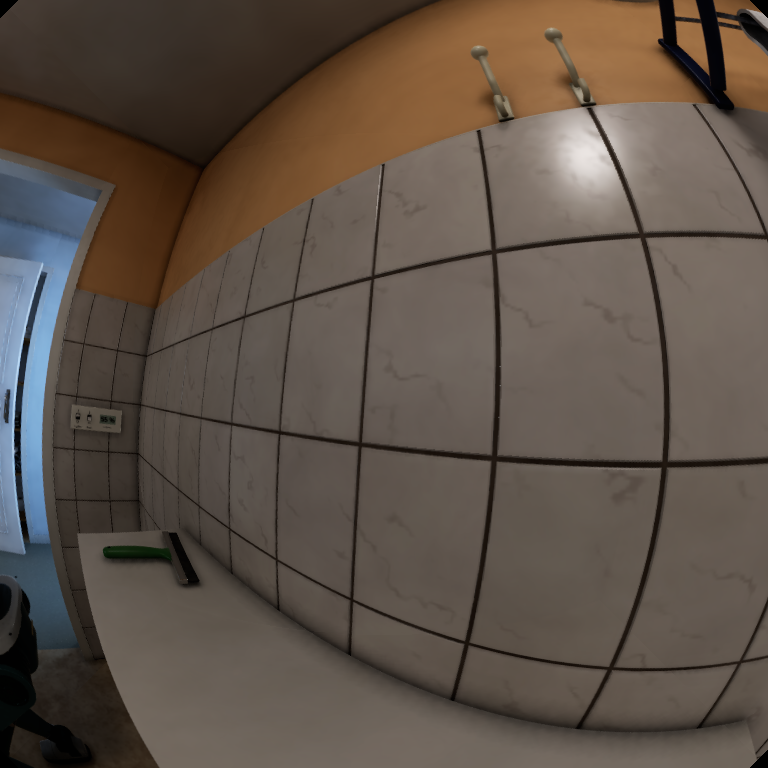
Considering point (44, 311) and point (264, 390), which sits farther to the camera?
point (44, 311)

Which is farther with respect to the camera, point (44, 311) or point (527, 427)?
point (44, 311)

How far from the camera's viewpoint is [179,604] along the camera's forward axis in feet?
1.13

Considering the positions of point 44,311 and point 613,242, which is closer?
point 613,242

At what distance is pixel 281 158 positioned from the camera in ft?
2.04

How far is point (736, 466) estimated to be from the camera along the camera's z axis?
0.14m

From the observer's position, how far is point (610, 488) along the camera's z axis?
0.20m

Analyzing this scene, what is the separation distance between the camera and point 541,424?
24.5cm

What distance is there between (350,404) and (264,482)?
0.685ft

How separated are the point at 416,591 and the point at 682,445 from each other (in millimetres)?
286

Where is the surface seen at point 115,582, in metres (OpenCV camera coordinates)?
(-0.454, 0.336, 0.328)

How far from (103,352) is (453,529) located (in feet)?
4.36

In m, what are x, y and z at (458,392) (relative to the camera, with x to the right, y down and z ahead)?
(0.070, 0.008, 0.294)

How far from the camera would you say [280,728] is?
17.0cm

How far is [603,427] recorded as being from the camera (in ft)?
0.70

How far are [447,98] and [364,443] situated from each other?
530mm

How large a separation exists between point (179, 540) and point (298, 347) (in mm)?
548

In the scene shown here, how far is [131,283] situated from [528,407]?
1433 mm

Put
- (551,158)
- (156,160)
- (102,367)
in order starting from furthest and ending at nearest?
(156,160) > (102,367) > (551,158)

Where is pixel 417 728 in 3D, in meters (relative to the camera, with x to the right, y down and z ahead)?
(0.034, 0.351, 0.187)

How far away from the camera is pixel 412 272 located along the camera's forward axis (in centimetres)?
34.2

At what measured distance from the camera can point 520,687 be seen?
0.644 ft

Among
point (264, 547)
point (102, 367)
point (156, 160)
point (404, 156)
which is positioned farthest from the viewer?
point (156, 160)
